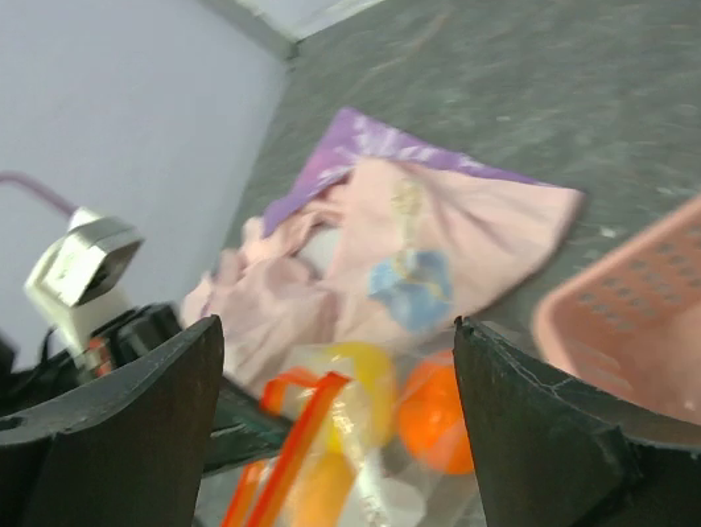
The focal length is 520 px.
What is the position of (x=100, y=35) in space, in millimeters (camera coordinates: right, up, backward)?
(-366, 335, -744)

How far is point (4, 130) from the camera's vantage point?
2.240 ft

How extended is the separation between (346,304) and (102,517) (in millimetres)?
405

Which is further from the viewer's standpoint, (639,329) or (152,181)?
(152,181)

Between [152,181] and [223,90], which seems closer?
[152,181]

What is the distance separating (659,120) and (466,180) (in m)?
0.148

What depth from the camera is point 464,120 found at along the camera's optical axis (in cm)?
49.9

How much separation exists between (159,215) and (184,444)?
76.5cm

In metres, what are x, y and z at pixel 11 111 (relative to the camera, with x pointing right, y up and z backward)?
(-0.460, 0.206, -0.685)

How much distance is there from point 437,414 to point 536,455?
0.251 metres

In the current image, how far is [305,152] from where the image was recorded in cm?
71.1

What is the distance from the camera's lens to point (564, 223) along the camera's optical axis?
1.207 ft

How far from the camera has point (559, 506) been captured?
0.077m

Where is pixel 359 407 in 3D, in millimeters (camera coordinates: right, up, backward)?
(6, -99, -353)

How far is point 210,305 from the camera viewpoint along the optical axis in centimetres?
61.9

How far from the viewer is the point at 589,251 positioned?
1.173 ft

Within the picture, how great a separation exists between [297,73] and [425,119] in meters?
0.361

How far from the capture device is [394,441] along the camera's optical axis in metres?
0.348

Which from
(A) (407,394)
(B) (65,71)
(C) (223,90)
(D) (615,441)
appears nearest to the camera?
(D) (615,441)

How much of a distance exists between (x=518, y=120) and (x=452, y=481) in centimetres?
30.0

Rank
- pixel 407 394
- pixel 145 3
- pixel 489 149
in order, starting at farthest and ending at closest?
1. pixel 145 3
2. pixel 489 149
3. pixel 407 394

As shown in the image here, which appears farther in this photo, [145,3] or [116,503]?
[145,3]

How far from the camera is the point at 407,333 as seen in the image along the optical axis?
44.4 centimetres
